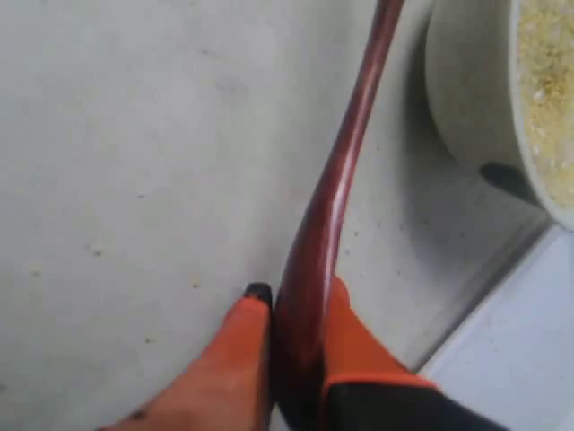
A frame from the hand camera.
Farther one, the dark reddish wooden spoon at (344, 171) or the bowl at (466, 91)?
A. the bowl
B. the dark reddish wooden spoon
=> A
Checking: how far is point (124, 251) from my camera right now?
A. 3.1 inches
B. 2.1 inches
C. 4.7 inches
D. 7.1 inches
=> C
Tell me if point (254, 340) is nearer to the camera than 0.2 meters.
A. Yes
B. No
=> A
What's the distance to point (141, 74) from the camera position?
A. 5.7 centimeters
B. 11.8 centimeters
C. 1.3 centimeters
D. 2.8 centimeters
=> B
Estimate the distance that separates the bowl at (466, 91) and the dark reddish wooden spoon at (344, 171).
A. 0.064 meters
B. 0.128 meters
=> A
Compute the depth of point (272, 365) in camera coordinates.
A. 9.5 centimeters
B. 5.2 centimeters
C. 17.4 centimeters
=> A
